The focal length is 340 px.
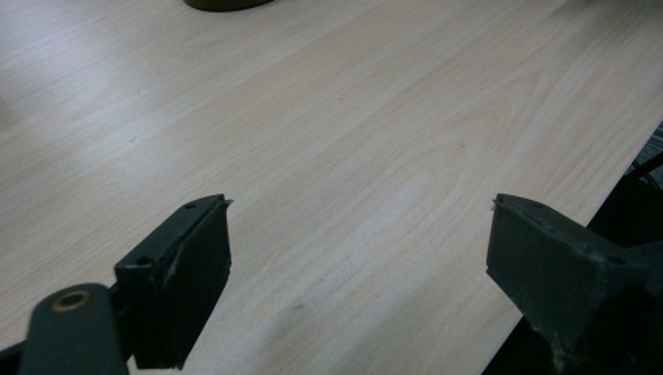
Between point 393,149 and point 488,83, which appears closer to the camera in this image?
point 393,149

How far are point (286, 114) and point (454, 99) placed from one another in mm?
94

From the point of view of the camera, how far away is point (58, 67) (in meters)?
0.239

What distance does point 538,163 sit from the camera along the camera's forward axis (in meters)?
0.156

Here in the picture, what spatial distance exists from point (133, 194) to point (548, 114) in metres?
0.213

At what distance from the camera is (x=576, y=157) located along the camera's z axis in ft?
0.516

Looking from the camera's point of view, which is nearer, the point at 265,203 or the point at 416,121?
the point at 265,203

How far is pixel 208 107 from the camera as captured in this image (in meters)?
0.199

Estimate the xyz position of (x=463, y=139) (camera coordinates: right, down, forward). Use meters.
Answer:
(0.067, -0.023, 0.169)

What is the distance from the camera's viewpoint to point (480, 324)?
0.379 ft

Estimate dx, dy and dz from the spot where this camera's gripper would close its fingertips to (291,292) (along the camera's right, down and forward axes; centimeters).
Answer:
(-2.5, 3.3, 1.5)

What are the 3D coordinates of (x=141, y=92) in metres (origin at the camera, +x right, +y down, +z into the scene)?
(-0.120, -0.060, 0.214)

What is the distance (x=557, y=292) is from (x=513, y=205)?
0.88 inches

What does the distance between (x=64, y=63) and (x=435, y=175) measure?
0.881 feet

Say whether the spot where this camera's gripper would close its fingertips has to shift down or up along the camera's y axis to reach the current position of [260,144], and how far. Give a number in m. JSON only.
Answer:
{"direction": "up", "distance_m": 0.029}

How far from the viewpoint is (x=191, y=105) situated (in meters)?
0.202

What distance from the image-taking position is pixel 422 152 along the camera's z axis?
0.166 meters

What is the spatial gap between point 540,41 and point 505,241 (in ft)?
0.629

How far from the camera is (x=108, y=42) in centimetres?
25.5

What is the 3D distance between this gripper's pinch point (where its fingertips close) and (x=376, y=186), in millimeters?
44

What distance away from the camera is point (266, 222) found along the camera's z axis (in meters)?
0.147

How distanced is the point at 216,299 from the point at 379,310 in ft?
0.196

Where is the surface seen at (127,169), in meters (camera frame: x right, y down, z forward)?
(-0.105, -0.009, 0.174)

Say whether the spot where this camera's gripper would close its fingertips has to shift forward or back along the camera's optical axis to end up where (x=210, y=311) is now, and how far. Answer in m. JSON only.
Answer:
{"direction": "back", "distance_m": 0.028}

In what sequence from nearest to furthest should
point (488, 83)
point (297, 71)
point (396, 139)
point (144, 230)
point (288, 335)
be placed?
point (288, 335), point (144, 230), point (396, 139), point (488, 83), point (297, 71)

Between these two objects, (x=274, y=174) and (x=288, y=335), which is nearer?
(x=288, y=335)

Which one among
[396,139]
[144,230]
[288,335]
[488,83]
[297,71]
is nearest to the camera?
[288,335]
